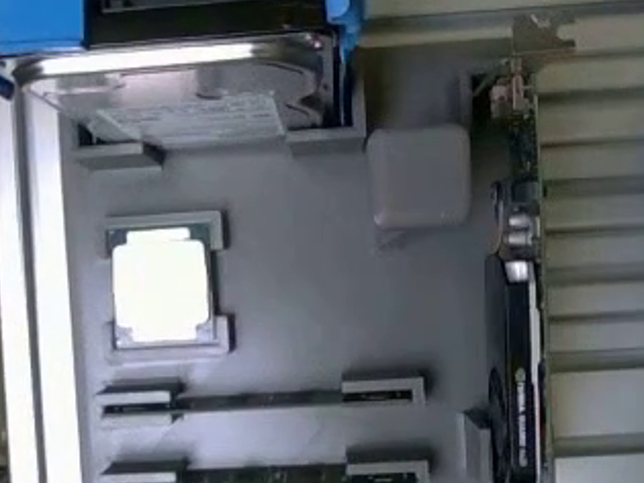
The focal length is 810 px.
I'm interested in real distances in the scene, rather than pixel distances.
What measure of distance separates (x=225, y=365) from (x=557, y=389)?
0.153m

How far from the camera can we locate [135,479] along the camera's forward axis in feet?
1.130

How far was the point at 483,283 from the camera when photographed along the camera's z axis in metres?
0.363

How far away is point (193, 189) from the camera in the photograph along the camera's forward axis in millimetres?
371

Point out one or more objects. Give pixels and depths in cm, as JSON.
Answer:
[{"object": "ram", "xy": [266, 477], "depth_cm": 35.8}, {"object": "grey tray", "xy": [297, 283], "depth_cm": 36.7}]

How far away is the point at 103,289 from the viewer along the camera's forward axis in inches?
14.46

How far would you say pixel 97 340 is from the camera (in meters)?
0.367

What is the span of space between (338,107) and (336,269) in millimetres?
77

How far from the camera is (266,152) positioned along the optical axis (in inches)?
14.61

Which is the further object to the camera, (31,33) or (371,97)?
(371,97)

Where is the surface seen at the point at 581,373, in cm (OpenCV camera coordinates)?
(11.9, 6.1, 37.3)

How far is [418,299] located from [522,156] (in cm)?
9.0

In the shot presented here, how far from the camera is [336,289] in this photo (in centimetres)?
36.7

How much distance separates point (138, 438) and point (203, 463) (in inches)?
1.28

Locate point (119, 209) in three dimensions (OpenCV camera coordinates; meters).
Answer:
(-0.094, -0.015, 0.372)

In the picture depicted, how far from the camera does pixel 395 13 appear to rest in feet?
1.249
